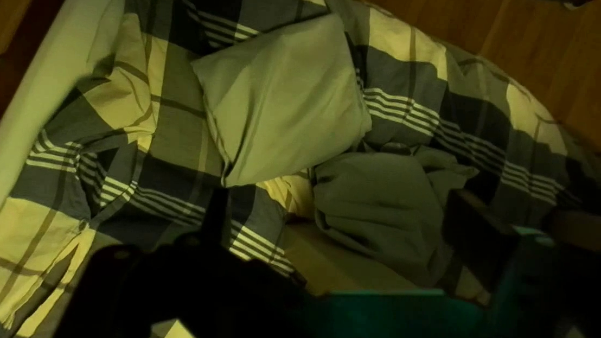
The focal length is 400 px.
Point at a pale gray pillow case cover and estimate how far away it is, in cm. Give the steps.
Pixel: (283, 100)
Edge pixels: (262, 34), (302, 169)
Size in the image = √((302 − 262)² + (169 − 34)²) = 141 px
Actual size ≈ 18.0 cm
Depth = focal length × actual size ÷ size in the image = 400 × 18.0 ÷ 141 = 51.1 cm
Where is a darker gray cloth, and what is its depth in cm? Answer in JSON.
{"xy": [371, 203], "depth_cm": 49.1}
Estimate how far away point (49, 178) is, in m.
0.483
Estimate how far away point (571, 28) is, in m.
1.418
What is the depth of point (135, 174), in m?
0.505
